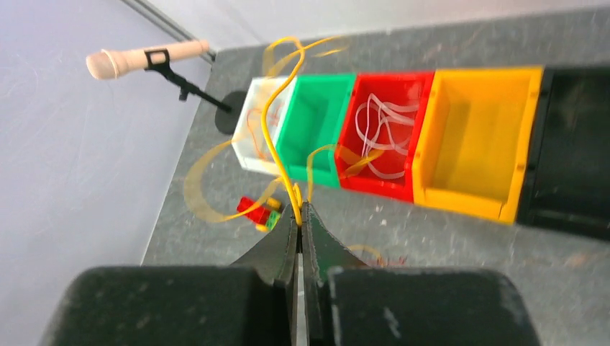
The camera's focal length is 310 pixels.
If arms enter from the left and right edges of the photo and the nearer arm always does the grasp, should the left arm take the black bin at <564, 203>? no
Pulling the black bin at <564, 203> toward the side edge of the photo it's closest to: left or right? right
